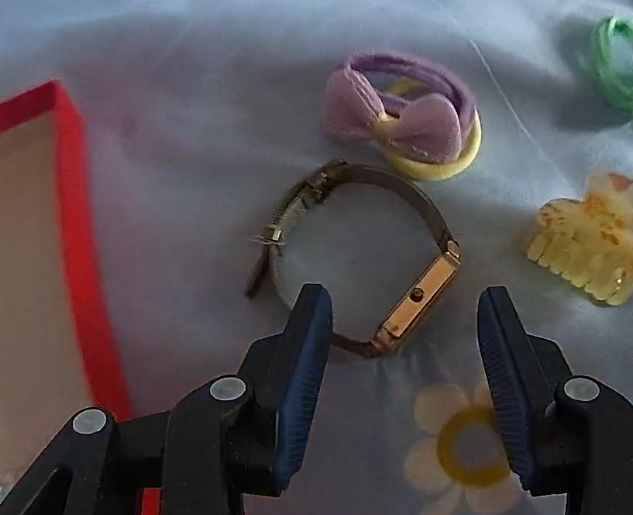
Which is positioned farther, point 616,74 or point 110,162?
point 110,162

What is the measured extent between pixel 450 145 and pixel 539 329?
66 millimetres

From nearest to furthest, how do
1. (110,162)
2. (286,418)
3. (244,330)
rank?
(286,418) < (244,330) < (110,162)

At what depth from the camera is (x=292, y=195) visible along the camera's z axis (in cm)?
15.3

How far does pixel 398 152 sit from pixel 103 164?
11.5 cm

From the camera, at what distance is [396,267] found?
0.150 metres

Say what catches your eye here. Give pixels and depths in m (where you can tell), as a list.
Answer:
- yellow hair tie (432, 170)
- gold watch (365, 257): 0.152 m
- red tray (77, 211): 0.152 m

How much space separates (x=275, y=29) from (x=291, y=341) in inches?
4.90

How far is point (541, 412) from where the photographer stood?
0.233ft

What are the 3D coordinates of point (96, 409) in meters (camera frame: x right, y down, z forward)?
(-0.042, 0.029, 0.080)

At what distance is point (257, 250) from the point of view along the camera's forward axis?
0.156 meters

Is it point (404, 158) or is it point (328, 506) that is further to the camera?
point (404, 158)

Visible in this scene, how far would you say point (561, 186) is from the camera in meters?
0.151

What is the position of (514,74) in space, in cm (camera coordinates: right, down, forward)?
(7.2, -6.7, 15.6)

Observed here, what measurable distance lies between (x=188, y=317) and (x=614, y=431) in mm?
125

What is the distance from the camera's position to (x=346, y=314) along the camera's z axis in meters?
0.147

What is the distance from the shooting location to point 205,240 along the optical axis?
0.522 ft

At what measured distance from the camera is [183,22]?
171 mm
